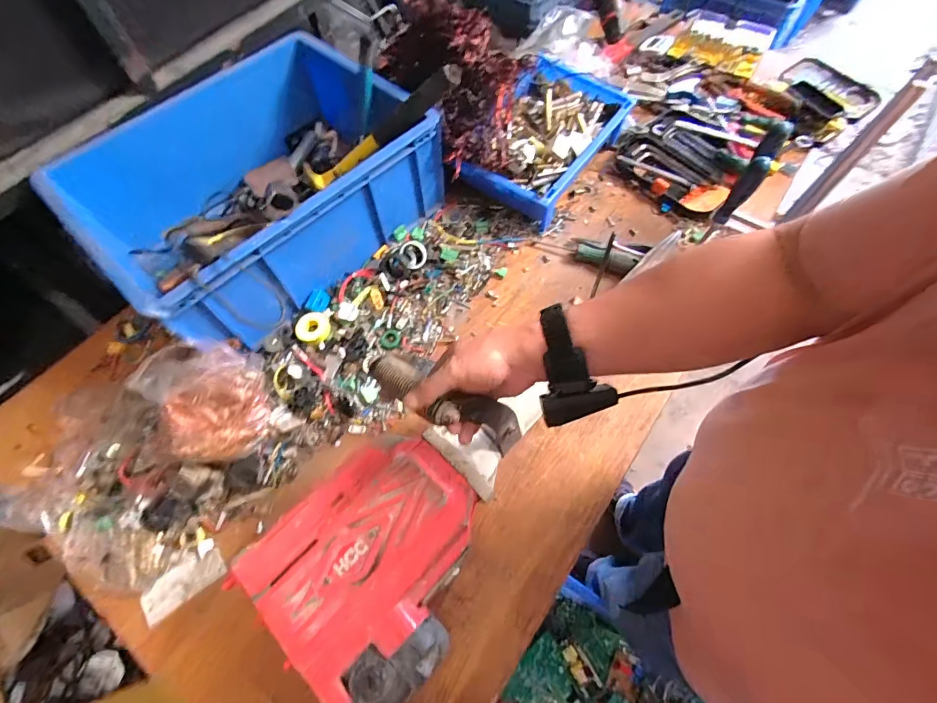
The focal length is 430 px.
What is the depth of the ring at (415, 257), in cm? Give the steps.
Endpoints: (413, 239), (413, 270)
True size ≈ 5.1 cm
Size in the image = 270 - 239 = 31 px
Distance from the camera = focal length * true size / size in the image = 430 * 5.1 / 31 = 70.7 cm
